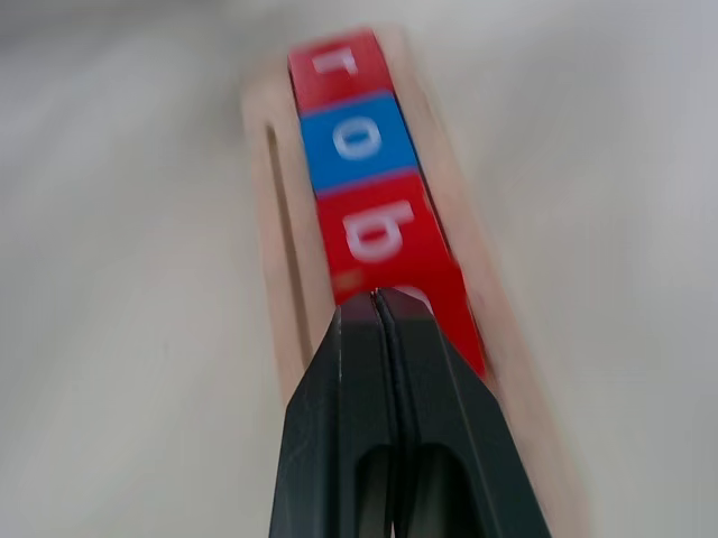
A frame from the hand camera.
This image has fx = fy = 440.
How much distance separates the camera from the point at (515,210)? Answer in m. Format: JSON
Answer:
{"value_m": 0.129}
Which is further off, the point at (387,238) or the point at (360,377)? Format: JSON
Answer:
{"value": "point at (387,238)"}
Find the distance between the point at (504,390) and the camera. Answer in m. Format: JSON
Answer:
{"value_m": 0.100}
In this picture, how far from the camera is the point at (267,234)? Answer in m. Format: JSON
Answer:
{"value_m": 0.128}
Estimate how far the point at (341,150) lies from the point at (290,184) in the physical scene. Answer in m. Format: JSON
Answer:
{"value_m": 0.019}
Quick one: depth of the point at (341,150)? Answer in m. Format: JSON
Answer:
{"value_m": 0.125}
